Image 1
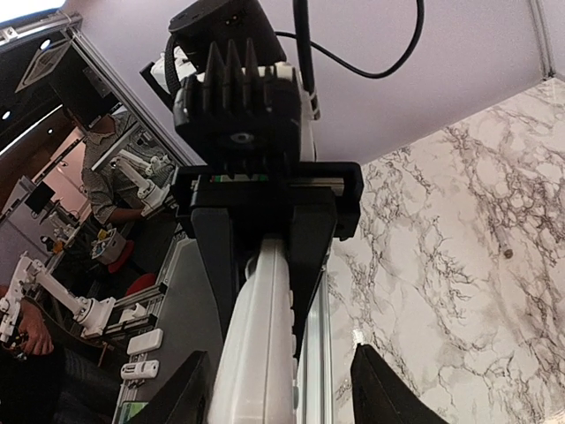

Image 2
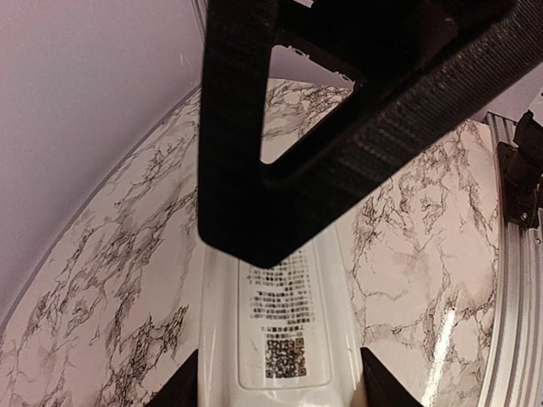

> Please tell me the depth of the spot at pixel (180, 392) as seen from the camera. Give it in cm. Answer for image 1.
Its depth is about 6.6cm.
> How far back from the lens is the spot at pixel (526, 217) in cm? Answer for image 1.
36.6cm, roughly.
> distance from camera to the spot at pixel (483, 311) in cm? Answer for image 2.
It's roughly 28.9cm from the lens.
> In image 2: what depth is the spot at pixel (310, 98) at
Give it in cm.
61.6cm or so.
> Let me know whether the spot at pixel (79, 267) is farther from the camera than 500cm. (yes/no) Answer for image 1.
no
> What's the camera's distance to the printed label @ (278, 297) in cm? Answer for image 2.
Depth: 8.1cm.
